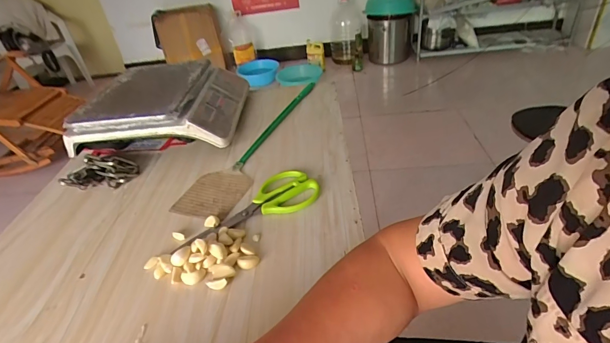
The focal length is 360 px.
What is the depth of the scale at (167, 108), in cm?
84.9
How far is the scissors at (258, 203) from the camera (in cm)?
56.3
